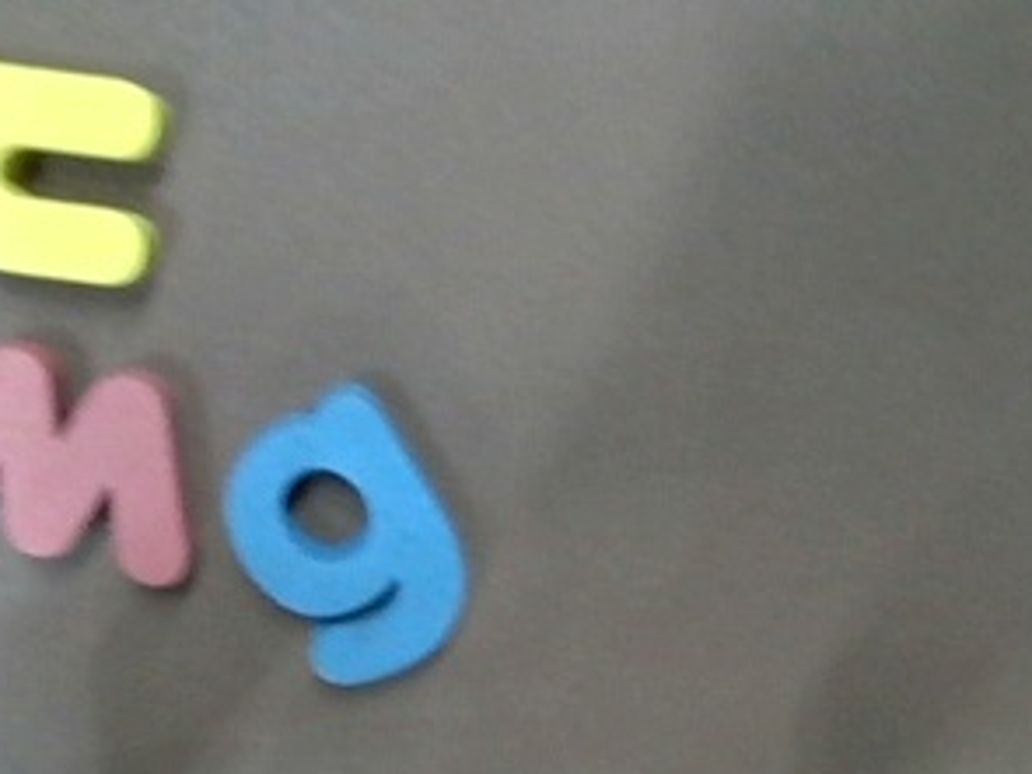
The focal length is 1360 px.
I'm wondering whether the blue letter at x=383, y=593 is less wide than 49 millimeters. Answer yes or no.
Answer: yes
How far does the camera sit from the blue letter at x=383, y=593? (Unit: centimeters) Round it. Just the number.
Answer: 17
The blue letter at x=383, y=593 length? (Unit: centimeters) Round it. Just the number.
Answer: 3
